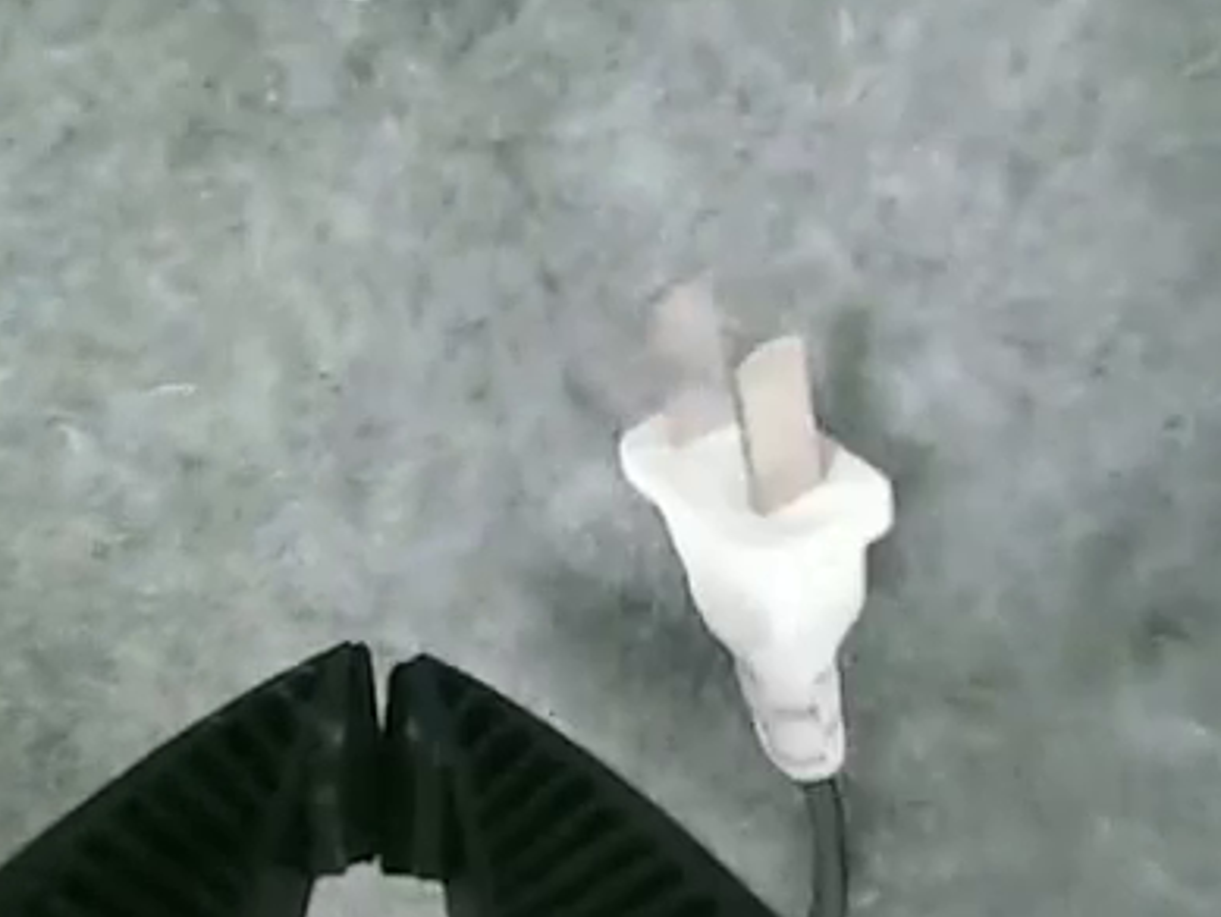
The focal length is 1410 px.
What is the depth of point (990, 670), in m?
0.143
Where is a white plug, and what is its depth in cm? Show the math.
Position in the image: (773, 576)
Opposite edges: (701, 611), (889, 516)
Apparent size = √((889 - 701)² + (611 - 516)²) = 211 px
Real size ≈ 2.1 cm
Depth = focal length · real size / apparent size = 1410 · 2.1 / 211 = 14.0 cm
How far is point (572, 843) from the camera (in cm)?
10.6
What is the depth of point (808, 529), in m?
0.132
